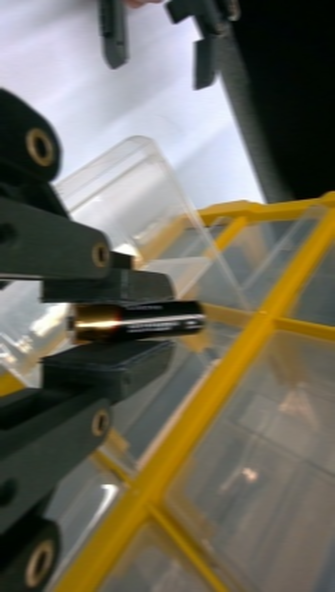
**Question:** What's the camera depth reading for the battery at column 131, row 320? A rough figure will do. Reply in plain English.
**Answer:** It's 10 centimetres away.

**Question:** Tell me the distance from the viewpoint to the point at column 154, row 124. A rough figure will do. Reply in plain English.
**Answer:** The depth is 37 centimetres.

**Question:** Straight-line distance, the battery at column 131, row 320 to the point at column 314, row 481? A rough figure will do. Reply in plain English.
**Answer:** Close to 10 centimetres.

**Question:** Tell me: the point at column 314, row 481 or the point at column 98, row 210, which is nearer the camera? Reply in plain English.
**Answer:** The point at column 314, row 481 is closer.

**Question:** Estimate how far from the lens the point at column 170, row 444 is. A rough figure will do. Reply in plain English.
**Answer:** The point at column 170, row 444 sits about 15 centimetres away.

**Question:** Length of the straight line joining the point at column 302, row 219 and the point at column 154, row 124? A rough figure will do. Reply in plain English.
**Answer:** About 24 centimetres, straight-line.

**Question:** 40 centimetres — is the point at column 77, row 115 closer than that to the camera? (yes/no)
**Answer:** Yes

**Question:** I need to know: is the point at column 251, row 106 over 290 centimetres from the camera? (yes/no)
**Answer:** No

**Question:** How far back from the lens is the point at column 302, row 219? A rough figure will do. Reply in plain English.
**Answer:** 24 centimetres.

